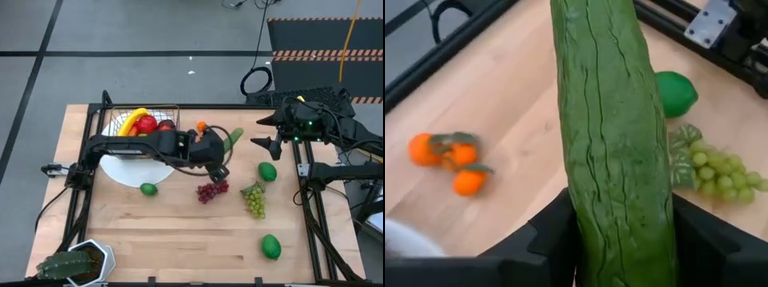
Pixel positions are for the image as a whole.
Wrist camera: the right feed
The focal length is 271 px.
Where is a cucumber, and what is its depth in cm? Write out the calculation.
Location: (614, 140)
Edge pixels: (564, 153), (666, 143)
Size in pixels = sqrt((666 - 564)^2 + (153 - 143)^2) = 102 px
Physical size ≈ 3.3 cm
Distance from the camera = focal length * physical size / size in pixels = 271 * 3.3 / 102 = 8.8 cm
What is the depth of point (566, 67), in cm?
8.9
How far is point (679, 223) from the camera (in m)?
0.080
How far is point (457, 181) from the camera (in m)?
0.328
